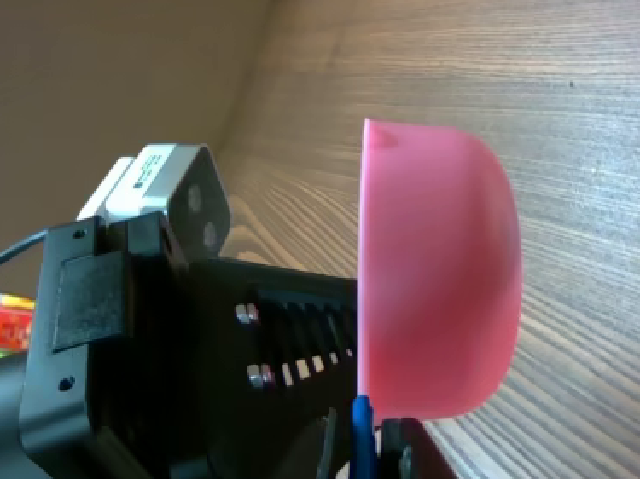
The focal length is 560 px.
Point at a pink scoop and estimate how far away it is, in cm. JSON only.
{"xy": [441, 248], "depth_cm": 11.3}
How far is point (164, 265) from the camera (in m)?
0.142
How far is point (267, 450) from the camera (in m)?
0.129
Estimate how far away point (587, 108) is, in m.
0.310
